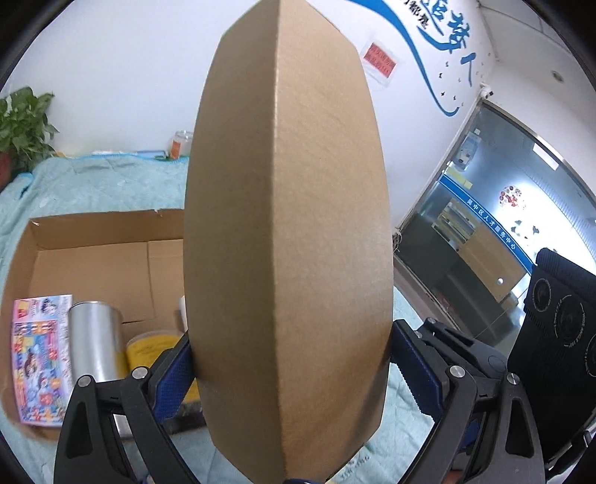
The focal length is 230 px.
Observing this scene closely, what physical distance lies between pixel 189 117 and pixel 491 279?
2775mm

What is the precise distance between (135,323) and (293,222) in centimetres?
35.3

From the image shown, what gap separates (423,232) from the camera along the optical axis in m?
2.365

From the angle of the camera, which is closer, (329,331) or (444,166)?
(329,331)

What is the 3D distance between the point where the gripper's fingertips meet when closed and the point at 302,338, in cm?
6.4

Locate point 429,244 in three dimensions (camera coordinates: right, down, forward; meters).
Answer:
(1.508, -0.161, 2.326)

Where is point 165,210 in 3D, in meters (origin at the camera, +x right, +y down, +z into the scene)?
(-0.253, -0.092, 0.379)

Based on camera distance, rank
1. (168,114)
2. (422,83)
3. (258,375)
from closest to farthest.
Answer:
(258,375) < (168,114) < (422,83)

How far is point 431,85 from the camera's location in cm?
107.8

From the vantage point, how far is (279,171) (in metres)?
0.067

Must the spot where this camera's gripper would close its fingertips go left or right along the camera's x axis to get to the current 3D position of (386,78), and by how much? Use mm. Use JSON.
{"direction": "right", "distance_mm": 501}

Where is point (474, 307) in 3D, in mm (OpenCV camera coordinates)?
(1953, 551, 1950)

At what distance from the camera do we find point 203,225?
8.5cm

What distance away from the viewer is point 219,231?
79mm

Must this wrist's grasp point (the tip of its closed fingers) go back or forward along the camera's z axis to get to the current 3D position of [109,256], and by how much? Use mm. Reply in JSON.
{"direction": "forward", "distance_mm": 200}

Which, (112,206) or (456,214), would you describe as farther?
(456,214)

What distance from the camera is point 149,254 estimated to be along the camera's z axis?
0.380 meters

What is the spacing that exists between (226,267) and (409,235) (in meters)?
2.799

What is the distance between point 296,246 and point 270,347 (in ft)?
0.102

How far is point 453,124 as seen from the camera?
1549 millimetres

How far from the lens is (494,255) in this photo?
5.635ft

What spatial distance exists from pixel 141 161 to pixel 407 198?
7.486ft

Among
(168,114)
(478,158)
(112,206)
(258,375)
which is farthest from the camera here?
(478,158)

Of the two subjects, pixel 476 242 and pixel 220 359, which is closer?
pixel 220 359

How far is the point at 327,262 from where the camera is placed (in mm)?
78

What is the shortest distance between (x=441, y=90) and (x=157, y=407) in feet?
6.891

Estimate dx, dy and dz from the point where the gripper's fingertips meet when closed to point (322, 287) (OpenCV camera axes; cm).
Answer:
(0.8, -2.5, -5.6)
